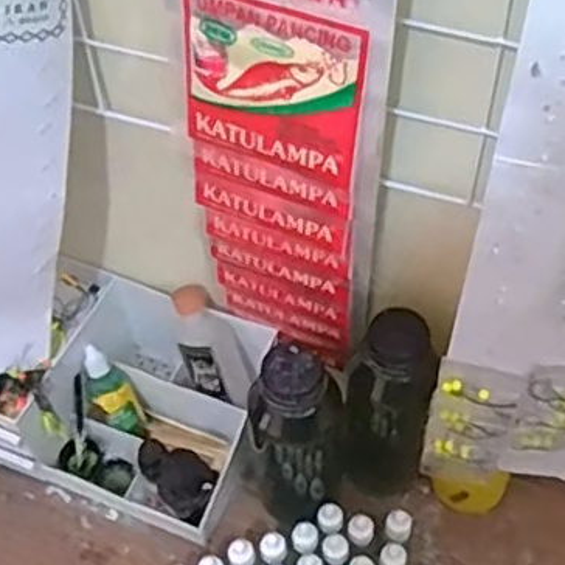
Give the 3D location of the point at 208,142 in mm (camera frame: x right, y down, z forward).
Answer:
(-41, -78, 504)

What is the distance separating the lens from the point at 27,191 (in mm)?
556

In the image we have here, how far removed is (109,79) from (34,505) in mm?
350

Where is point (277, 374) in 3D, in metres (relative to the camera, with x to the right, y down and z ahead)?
(-0.003, 0.057, 0.565)

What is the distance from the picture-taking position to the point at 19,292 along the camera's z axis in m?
0.628

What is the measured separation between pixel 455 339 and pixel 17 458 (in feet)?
1.190

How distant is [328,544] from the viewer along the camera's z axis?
2.112ft

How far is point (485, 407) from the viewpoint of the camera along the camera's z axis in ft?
1.829

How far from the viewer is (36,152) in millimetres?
537

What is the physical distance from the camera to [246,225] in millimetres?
556

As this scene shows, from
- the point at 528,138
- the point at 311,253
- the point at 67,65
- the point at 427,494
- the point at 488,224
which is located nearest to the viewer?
the point at 528,138

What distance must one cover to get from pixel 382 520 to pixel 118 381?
0.228 metres

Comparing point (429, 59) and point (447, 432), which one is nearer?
point (429, 59)

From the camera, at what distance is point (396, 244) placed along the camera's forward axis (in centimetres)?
57.1

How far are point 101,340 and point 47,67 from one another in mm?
278

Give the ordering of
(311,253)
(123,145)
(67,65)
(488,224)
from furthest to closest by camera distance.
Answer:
(123,145) > (311,253) > (67,65) > (488,224)

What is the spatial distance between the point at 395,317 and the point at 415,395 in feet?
0.214

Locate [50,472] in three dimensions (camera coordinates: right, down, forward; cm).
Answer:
(-18.0, 14.8, 72.0)

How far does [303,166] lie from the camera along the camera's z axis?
1.591 feet

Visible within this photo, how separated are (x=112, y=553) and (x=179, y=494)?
7.9 centimetres

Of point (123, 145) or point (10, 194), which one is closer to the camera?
point (10, 194)

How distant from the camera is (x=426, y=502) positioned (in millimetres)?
706
